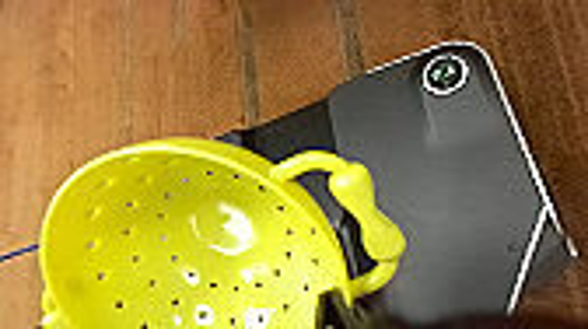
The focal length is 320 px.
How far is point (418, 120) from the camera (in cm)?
43.7
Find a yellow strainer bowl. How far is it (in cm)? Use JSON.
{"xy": [190, 243], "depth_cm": 16.5}
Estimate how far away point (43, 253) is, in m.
0.14
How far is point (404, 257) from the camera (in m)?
0.42
